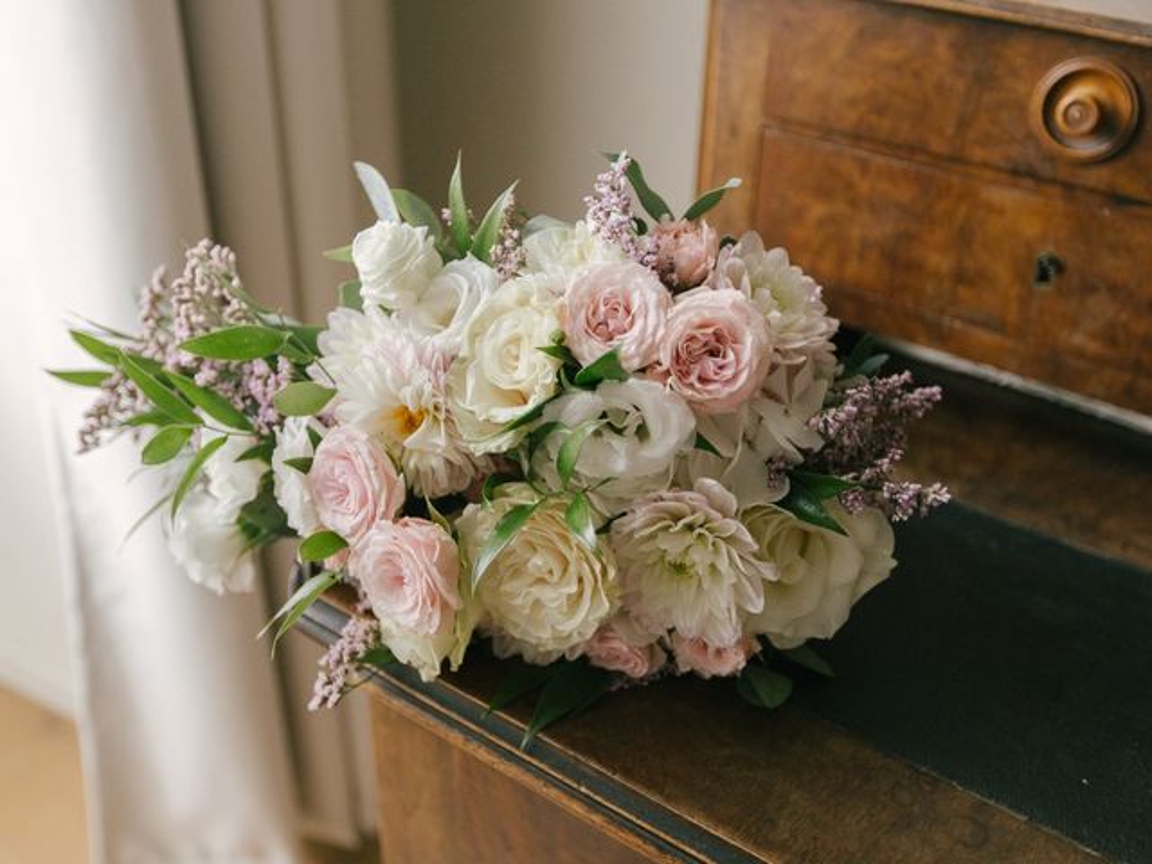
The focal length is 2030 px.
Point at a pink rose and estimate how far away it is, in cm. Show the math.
Position in the image: (715, 350)
Opposite edges: (711, 413), (719, 290)
Apparent size = √((719 - 711)² + (413 - 290)²) = 123 px
Actual size ≈ 5.5 cm
Depth = focal length × actual size / apparent size = 2030 × 5.5 / 123 = 90.8 cm
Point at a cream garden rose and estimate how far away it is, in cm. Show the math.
Position in the image: (539, 578)
Opposite edges: (490, 504), (582, 641)
Apparent size = √((582 - 490)² + (641 - 504)²) = 165 px
Actual size ≈ 7.6 cm
Depth = focal length × actual size / apparent size = 2030 × 7.6 / 165 = 93.5 cm
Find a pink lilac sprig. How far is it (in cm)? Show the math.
Position in the image: (877, 445)
Opposite edges: (868, 378), (888, 517)
Apparent size = √((888 - 868)² + (517 - 378)²) = 140 px
Actual size ≈ 6.5 cm
Depth = focal length × actual size / apparent size = 2030 × 6.5 / 140 = 94.2 cm
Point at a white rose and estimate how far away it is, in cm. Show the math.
Position in the image: (504, 362)
Opposite edges: (474, 450), (535, 276)
Apparent size = √((535 - 474)² + (450 - 276)²) = 184 px
Actual size ≈ 8.4 cm
Depth = focal length × actual size / apparent size = 2030 × 8.4 / 184 = 92.7 cm
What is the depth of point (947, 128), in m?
1.142
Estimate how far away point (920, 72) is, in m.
1.139
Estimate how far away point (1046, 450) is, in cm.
121.0
